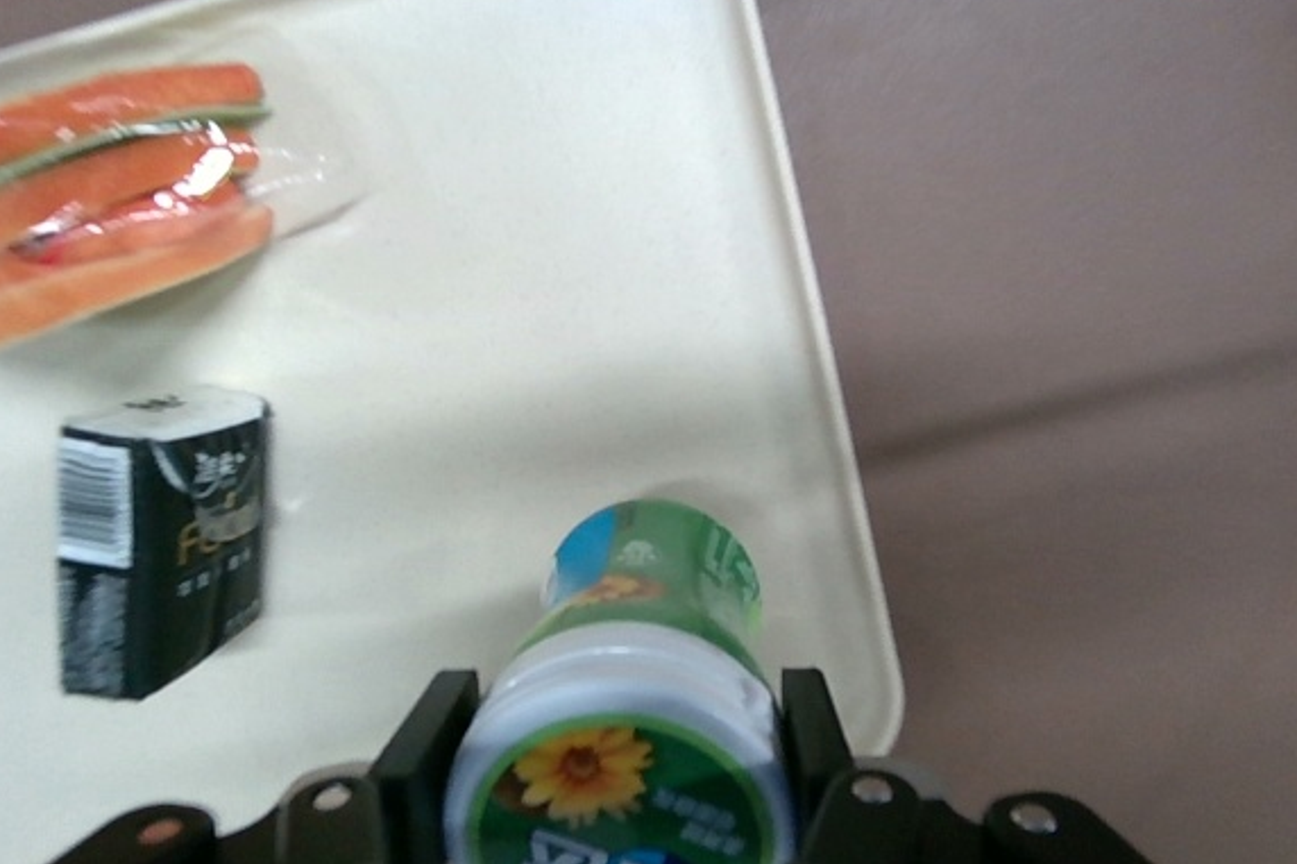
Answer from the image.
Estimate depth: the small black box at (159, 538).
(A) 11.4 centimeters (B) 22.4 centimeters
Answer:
B
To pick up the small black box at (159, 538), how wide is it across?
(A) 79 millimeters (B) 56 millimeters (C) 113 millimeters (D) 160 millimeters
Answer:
B
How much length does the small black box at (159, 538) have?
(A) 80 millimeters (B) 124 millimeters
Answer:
A
